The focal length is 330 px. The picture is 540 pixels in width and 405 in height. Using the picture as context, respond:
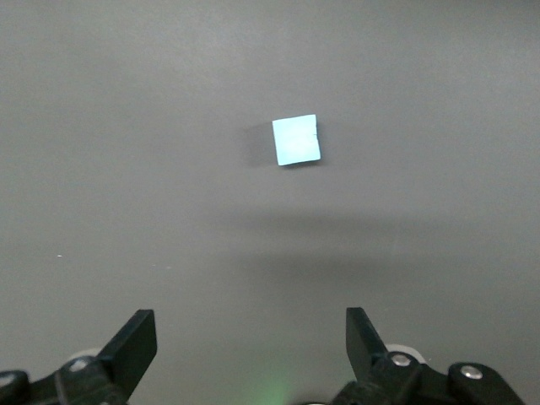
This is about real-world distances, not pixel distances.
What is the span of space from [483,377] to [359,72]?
46.6 cm

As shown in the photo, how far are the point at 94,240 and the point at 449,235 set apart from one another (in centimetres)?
59.4

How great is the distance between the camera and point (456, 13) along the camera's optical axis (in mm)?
462

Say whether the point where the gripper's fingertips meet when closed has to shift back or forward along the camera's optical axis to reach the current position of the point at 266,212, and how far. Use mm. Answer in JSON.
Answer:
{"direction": "forward", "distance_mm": 370}

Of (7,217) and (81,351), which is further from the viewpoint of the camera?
(81,351)

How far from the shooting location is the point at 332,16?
464 mm

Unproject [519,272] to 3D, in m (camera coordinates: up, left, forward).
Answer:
(-0.115, -0.426, 0.560)

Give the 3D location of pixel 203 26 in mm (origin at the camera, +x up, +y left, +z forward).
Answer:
(258, 99, 467)

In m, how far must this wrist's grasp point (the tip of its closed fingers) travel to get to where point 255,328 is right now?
0.452

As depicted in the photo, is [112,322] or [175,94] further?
[112,322]

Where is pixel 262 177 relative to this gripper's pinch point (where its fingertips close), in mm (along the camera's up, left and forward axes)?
(108, 5, 357)

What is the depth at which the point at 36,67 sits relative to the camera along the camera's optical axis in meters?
0.480

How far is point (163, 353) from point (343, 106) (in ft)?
1.755

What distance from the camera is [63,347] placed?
1.955ft

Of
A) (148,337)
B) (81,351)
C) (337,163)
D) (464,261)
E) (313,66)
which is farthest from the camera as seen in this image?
(81,351)

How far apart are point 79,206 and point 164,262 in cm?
16.6

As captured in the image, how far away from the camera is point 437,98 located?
491 millimetres

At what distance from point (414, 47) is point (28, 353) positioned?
0.838 meters

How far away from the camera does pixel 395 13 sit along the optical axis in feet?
1.518

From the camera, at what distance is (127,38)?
0.471 m

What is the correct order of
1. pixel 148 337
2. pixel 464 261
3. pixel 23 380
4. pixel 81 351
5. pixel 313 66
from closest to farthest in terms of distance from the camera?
1. pixel 23 380
2. pixel 148 337
3. pixel 313 66
4. pixel 464 261
5. pixel 81 351

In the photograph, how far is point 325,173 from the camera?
1.703ft

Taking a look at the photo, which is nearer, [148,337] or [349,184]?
[148,337]

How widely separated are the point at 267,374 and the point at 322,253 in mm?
261

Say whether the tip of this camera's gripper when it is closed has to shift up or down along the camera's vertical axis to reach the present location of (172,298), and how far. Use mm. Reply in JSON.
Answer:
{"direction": "down", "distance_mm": 99}

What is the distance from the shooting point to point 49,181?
1.711 ft

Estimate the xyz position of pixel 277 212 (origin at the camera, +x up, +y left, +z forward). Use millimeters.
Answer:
(-10, -7, 535)
